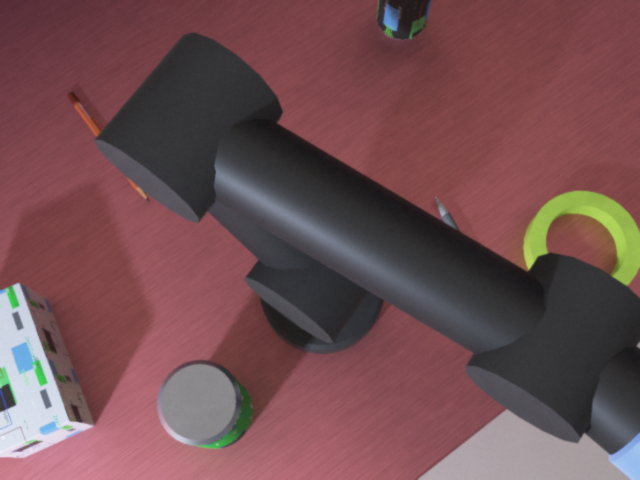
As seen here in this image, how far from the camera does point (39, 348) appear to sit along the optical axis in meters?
0.68

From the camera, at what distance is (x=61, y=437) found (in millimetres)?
720

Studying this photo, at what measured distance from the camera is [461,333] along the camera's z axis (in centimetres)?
53.4

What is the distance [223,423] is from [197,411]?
2.2 cm

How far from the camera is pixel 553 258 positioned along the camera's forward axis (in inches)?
21.61

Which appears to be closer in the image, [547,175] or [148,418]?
[148,418]

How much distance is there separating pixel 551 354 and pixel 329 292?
17.5 cm

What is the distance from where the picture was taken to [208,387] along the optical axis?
24.74 inches

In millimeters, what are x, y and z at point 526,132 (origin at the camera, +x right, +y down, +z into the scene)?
(210, -109, 819)

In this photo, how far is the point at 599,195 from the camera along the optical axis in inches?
30.52

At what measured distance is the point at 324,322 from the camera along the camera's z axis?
614 mm

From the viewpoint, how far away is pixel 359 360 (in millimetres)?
756

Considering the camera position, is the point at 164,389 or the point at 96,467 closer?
the point at 164,389

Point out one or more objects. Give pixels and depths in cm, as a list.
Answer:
- can (204,405): 62.5 cm

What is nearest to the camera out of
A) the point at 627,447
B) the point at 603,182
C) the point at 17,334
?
the point at 627,447

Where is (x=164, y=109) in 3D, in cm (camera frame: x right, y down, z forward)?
(-9.9, -8.3, 51.4)

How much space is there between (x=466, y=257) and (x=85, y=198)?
42.9 centimetres

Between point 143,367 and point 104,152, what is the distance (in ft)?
0.89
